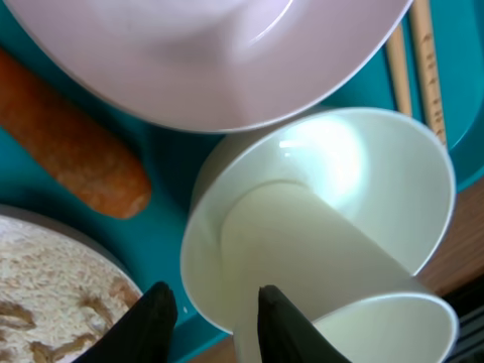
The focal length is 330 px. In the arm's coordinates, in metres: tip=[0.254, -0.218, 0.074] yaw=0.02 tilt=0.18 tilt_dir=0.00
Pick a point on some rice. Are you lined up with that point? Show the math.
Rice: at (24, 267)
Going straight down, the gripper lands at: (198, 231)
Offset right in the picture: about -0.081 m
Offset up in the picture: about -0.035 m
Picture right, in the arm's axes = (cos(yaw), sin(yaw)) = (cos(0.02), sin(0.02)) = (1.000, 0.020)
Picture up, in the arm's axes = (-sin(yaw), cos(yaw)) = (-0.020, 1.000)
Move = offset right * picture right + offset up * picture up = -0.081 * (1.000, 0.020) + (-0.035) * (-0.020, 1.000) = (-0.080, -0.037) m
Target = tip + move = (0.254, -0.218) + (-0.080, -0.037) = (0.174, -0.255) m
Distance to move = sqrt((-0.080)^2 + (-0.037)^2) = 0.088 m
Lined up (within 0.02 m)? 0.088 >= 0.02, so no
